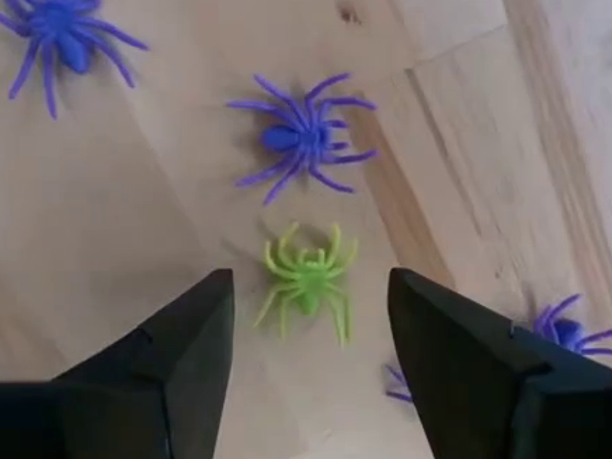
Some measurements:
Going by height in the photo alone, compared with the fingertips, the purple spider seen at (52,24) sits higher.
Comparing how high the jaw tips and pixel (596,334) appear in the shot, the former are higher.
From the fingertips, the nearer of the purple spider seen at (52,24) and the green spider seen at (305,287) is the green spider.
